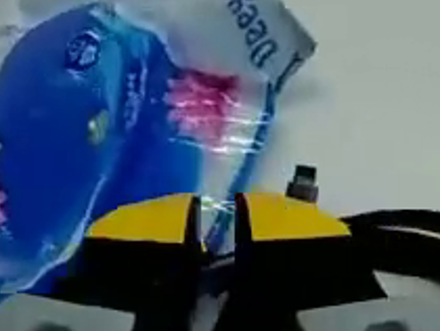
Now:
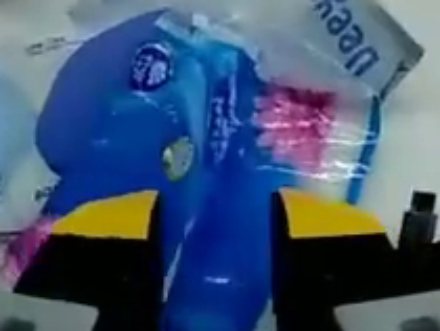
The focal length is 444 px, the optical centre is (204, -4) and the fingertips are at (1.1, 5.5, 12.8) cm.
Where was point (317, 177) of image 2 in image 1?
[217, 150]
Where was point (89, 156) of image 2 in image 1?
[26, 126]
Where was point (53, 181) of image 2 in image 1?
out of view
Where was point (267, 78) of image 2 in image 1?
[180, 63]
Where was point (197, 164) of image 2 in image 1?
[111, 130]
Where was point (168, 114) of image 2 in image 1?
[94, 90]
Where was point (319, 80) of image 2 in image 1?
[226, 67]
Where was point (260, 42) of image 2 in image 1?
[176, 32]
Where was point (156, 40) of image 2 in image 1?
[89, 27]
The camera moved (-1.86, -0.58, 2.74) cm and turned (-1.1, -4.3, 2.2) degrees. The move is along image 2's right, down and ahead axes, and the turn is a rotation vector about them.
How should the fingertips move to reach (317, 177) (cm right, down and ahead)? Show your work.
Match in image 1: (217, 150)
Lens distortion: too large to triangulate
Depth ≈ 13.5 cm
Right of the camera ≈ 3.7 cm
Down from the camera ≈ 6.0 cm
Offset = (right, down, depth) - fingertips = (3.7, 6.0, 13.5) - (1.1, 5.5, 12.8) = (2.6, 0.5, 0.7) cm
Is that point where the fingertips would close? maybe
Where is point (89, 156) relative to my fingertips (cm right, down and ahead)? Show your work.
Match in image 1: (26, 126)
Lens distortion: noticeable, but triangulation still works here
Without the rotation = (26, 126) rotated by (1.1, 4.3, -2.2) degrees = (69, 119)
Shift in y = 119 - 156 = -37 px
Pixels from centre = 119 - (-4) = 123 px
Depth = (focal length * move down - pixels from centre * move ahead) / shift = (444 * (-0.58) - 123 * 2.74) / (-37) = (-257.52 - 337.02) / (-37) = -594.54 / (-37) = 16.1 cm
Right of the camera ≈ -4.5 cm
Down from the camera ≈ 6.2 cm
Offset = (right, down, depth) - fingertips = (-4.5, 6.2, 16.1) - (1.1, 5.5, 12.8) = (-5.6, 0.7, 3.3) cm
Is that point where the fingertips would close? no
